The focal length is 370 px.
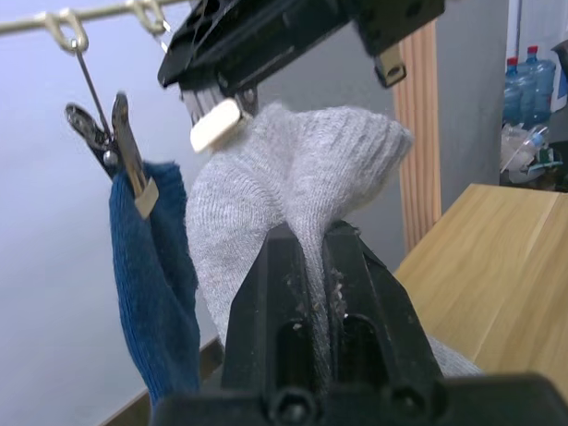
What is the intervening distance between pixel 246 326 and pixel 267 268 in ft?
0.043

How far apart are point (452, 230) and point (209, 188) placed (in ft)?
1.143

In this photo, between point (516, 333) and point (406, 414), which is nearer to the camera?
point (406, 414)

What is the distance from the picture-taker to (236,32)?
120mm

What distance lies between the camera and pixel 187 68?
127mm

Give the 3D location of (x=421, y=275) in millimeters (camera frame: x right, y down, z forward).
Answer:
(130, 59, 344)

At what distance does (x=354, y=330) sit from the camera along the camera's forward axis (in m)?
0.063

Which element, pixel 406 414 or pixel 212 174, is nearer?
pixel 406 414

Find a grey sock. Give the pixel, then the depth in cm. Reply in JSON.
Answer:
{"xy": [291, 191], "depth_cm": 10.3}

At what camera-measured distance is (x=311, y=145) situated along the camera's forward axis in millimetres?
107

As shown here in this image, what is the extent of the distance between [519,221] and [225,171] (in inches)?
15.02

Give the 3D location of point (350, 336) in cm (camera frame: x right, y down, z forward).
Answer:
(1.2, 2.2, 6.3)

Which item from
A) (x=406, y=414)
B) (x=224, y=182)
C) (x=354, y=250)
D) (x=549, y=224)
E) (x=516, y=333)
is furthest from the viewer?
(x=549, y=224)

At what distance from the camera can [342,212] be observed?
0.096 m

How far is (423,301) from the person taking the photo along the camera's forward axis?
31.4 cm

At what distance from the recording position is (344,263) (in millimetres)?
75

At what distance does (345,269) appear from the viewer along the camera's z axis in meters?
0.073

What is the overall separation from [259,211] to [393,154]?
0.042 m
